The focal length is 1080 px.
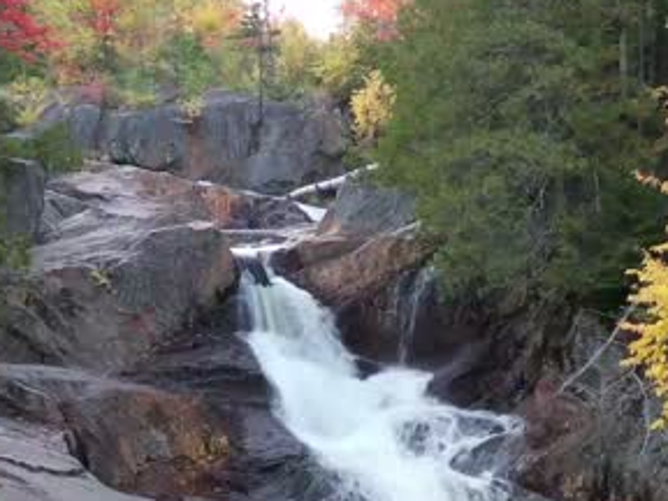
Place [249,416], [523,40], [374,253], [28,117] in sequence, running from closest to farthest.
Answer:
1. [523,40]
2. [249,416]
3. [374,253]
4. [28,117]

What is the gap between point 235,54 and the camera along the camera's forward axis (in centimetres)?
4843

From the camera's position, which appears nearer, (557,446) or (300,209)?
(557,446)

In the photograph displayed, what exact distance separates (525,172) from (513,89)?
153cm

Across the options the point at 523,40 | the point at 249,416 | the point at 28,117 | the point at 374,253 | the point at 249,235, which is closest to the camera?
the point at 523,40

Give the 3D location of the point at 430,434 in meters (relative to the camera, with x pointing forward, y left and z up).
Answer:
(18.68, -1.68, -3.21)

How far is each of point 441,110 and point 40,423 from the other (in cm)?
804

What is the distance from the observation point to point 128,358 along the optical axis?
2095 cm

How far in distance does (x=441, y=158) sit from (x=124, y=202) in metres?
12.4

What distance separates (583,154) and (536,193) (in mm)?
1510

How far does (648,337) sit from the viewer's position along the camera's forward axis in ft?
34.4

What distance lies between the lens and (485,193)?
54.2 ft

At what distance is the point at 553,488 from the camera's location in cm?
1670

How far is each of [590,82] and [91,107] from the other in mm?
29051

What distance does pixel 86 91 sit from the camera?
42.6m

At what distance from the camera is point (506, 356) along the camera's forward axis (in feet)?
66.9

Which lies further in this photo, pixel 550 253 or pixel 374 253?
pixel 374 253

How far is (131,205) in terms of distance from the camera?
2723 centimetres

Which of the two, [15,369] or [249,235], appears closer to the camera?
[15,369]

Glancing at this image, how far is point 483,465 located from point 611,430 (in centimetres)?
226

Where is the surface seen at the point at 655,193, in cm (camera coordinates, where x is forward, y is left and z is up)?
(1646, -491, 87)

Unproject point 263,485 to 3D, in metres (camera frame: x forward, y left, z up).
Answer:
(17.66, 1.16, -3.88)

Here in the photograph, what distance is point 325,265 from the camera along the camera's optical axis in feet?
80.8
